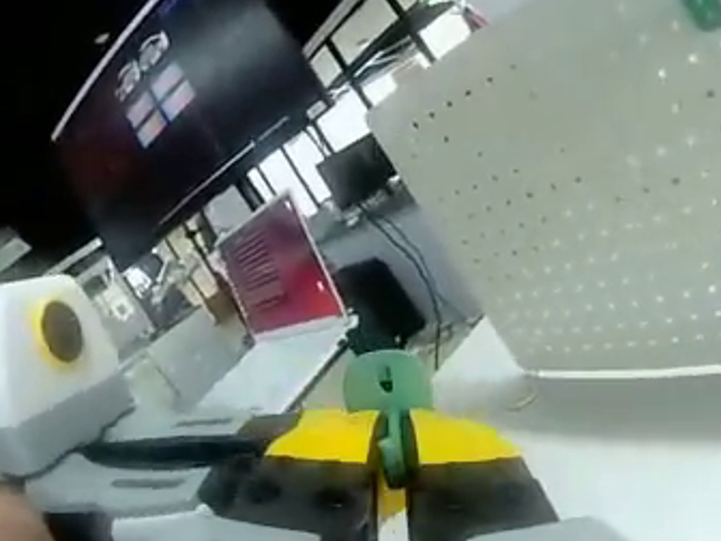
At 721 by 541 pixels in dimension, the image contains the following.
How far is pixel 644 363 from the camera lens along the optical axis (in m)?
0.387

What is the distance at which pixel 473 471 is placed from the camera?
8.0cm

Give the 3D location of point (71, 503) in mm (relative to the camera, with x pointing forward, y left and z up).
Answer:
(110, 92, -78)

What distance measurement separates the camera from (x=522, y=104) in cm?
32.3

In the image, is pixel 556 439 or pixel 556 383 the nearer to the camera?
pixel 556 439

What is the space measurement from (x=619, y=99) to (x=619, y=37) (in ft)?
0.150

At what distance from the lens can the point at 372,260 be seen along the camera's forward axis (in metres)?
2.838

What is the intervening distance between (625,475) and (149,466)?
36.6cm

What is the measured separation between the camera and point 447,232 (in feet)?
1.585

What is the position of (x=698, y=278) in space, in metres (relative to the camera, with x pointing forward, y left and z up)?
(0.294, -0.271, -0.017)

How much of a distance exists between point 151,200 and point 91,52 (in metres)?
2.683

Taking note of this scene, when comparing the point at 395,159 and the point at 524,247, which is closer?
the point at 524,247

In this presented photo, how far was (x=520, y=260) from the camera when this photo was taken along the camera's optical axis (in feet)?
1.410

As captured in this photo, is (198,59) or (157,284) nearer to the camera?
(198,59)

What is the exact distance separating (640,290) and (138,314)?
18.712 feet

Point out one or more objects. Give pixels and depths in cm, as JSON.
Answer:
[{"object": "dark screen", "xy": [187, 134], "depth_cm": 69.0}]

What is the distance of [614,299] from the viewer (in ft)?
1.220

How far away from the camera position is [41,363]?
126 mm
